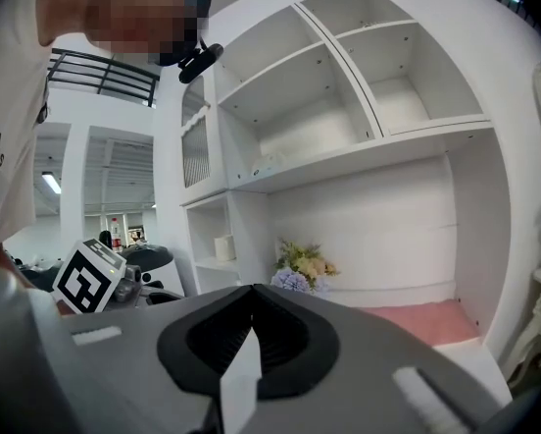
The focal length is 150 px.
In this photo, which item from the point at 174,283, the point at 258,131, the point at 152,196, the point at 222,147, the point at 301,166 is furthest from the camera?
the point at 152,196

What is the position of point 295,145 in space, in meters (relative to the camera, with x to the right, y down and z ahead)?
(0.106, -0.291, 0.575)

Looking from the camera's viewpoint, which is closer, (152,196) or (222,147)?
(222,147)

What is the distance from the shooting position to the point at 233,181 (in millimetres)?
461

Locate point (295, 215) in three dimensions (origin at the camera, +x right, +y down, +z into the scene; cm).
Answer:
(10.4, -0.6, 61.6)

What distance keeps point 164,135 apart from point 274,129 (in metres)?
1.262

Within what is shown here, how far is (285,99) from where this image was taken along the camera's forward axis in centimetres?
49.4

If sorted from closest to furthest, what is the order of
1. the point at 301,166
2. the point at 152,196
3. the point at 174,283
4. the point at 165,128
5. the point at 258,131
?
the point at 301,166, the point at 258,131, the point at 174,283, the point at 165,128, the point at 152,196

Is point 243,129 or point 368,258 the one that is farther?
point 243,129

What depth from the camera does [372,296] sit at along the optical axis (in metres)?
0.477

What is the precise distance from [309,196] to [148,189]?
13.039 ft

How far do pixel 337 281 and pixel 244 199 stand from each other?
18.91 inches

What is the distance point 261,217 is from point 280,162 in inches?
8.78

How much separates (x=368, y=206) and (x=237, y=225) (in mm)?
454

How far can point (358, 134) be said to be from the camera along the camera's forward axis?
0.428 m

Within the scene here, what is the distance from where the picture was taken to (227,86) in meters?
0.497

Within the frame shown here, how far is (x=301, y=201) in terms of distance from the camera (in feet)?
1.968

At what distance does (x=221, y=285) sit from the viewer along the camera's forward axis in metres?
0.676

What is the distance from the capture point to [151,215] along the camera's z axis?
423.1cm

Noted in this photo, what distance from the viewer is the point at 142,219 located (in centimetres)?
436.1

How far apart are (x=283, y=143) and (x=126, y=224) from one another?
6.033 m

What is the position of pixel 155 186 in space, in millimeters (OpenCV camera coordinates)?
(-1217, -331, 1298)

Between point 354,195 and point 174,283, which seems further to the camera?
point 174,283
